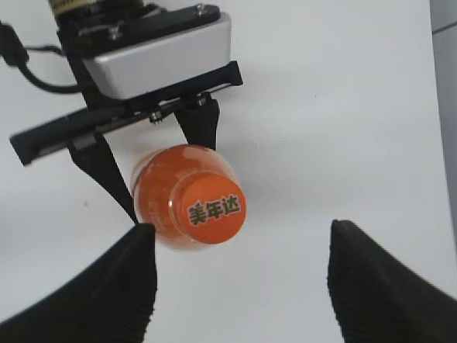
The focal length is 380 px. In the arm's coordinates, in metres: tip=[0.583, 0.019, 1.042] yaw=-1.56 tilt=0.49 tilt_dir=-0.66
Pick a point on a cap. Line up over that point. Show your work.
Cap: at (214, 209)
Going straight down, the gripper lands at: (213, 227)
Error right in the picture ≈ 0.001 m
Error up in the picture ≈ 0.008 m
Picture right, in the arm's axes = (cos(yaw), sin(yaw)) = (cos(-1.56), sin(-1.56)) = (0.011, -1.000)
Picture up, in the arm's axes = (-sin(yaw), cos(yaw)) = (1.000, 0.011)
Move = error right * picture right + error up * picture up = 0.001 * (0.011, -1.000) + 0.008 * (1.000, 0.011) = (0.008, -0.001) m
New position = tip + move = (0.583, 0.019) + (0.008, -0.001) = (0.591, 0.018) m
Length of the move = sqrt(0.008^2 + (-0.001)^2) = 0.008 m
Lined up already (within 0.02 m)? 0.008 < 0.02, so yes
